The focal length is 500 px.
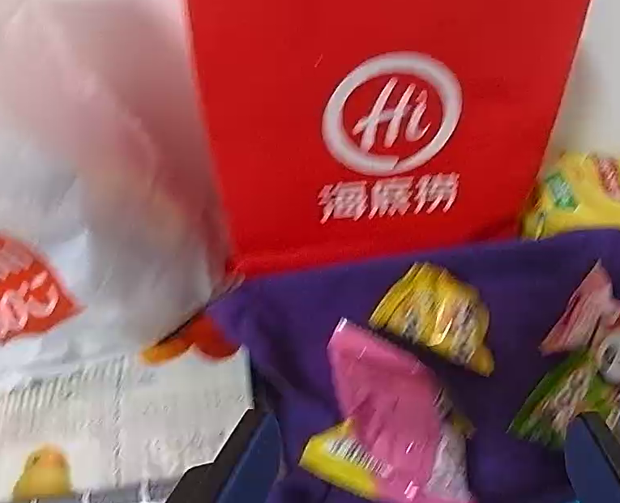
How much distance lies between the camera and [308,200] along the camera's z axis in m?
0.337

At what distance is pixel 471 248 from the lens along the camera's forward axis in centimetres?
37.3

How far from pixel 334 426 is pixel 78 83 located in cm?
26.2

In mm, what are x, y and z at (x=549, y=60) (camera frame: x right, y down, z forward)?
(141, -122, 266)

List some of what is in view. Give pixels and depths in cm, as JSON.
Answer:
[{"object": "panda snack", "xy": [602, 351], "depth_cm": 28.9}, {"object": "red paper bag", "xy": [383, 84], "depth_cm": 27.8}, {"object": "yellow snack", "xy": [432, 315], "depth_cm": 32.4}, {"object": "pink snack", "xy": [391, 424], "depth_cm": 24.8}]

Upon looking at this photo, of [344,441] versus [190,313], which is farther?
[190,313]

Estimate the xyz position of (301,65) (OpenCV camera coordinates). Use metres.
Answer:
(-0.008, -0.102, 0.263)

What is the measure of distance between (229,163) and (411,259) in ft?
0.511

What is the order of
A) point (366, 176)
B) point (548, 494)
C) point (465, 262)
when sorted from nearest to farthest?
point (548, 494), point (366, 176), point (465, 262)

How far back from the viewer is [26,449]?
31.4cm

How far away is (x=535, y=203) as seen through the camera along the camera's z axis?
403 millimetres

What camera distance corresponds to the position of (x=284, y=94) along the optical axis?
276 millimetres

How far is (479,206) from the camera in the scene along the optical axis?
35.2 centimetres

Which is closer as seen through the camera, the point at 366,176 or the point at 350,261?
the point at 366,176

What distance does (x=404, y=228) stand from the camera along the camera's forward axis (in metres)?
0.362

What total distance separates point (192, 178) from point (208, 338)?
123 millimetres

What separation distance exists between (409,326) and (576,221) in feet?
0.612

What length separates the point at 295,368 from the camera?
13.26 inches
